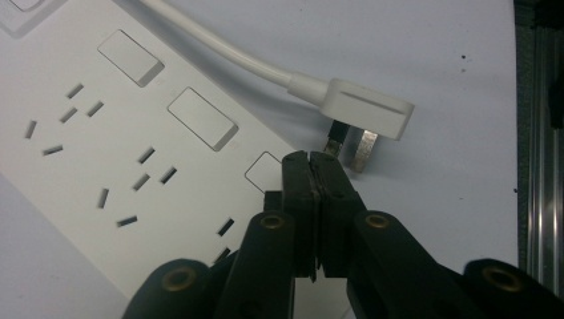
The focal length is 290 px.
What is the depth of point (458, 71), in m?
0.157
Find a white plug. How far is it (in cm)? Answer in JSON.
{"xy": [369, 108], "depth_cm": 11.4}
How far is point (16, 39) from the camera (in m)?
0.128
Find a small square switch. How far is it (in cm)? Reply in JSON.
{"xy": [264, 172], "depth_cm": 11.7}
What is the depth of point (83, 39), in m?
0.129
